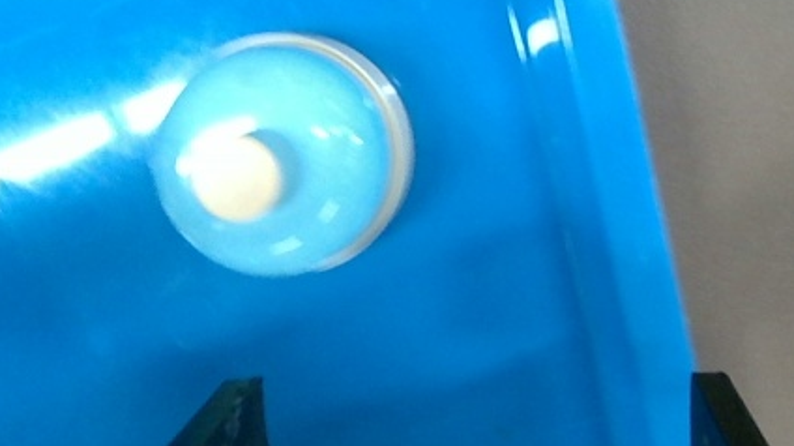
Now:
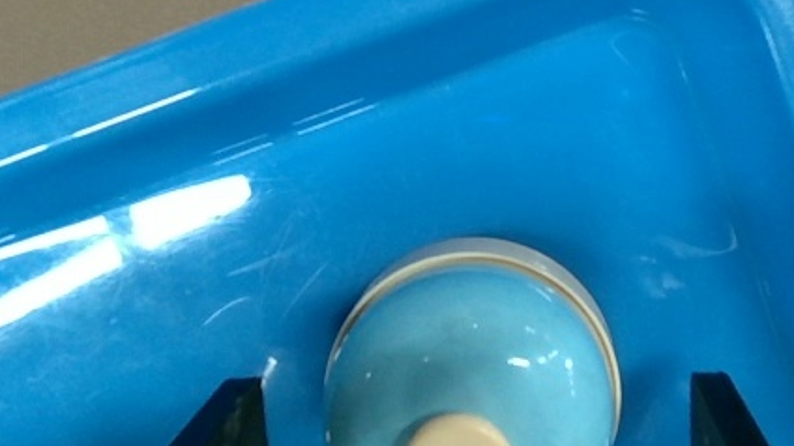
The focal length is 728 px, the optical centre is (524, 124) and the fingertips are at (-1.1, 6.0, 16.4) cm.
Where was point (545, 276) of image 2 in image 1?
[346, 61]
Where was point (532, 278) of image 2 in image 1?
[332, 58]
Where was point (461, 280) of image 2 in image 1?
[271, 48]
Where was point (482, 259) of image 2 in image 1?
[300, 44]
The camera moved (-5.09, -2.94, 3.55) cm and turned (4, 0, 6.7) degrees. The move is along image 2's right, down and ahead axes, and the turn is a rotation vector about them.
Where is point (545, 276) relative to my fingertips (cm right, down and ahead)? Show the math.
Same point in image 1: (346, 61)
Lens distortion: small
With the camera's turn undone = (346, 61) rotated by (-4, 0, -6.7) degrees = (343, 133)
Shift in x = 343 - 545 = -202 px
Pixels from centre = 343 - 524 = -181 px
Depth = (focal length * move right - pixels from centre * move ahead) / shift = (728 * (-5.09) - (-181) * 3.55) / (-202) = (-3705.52 - (-642.55)) / (-202) = -3062.97 / (-202) = 15.2 cm
Right of the camera = (x - centre x) * depth / focal length = (545 - 524) * 15.2 / 728 = 0.4 cm
Down from the camera = (y - centre y) * depth / focal length = (276 - 124) * 15.2 / 728 = 3.2 cm
From the fingertips = (right, down, depth) - fingertips = (0.4, 3.2, 15.2) - (-1.1, 6.0, 16.4) = (1.5, -2.8, -1.2) cm
Between the fingers? no
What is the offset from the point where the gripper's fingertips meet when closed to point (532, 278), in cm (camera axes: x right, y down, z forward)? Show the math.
Same point in image 1: (332, 58)
Lens distortion: small
With the camera's turn undone = (332, 58) rotated by (-4, 0, -6.7) degrees = (329, 132)
Shift in x = 329 - 532 = -203 px
Pixels from centre = 329 - 524 = -195 px
Depth = (focal length * move right - pixels from centre * move ahead) / shift = (728 * (-5.09) - (-195) * 3.55) / (-203) = (-3705.52 - (-692.25)) / (-203) = -3013.27 / (-203) = 14.8 cm
Right of the camera = (x - centre x) * depth / focal length = (532 - 524) * 14.8 / 728 = 0.2 cm
Down from the camera = (y - centre y) * depth / focal length = (278 - 124) * 14.8 / 728 = 3.1 cm
From the fingertips = (right, down, depth) - fingertips = (0.2, 3.1, 14.8) - (-1.1, 6.0, 16.4) = (1.3, -2.9, -1.6) cm
Between the fingers? no
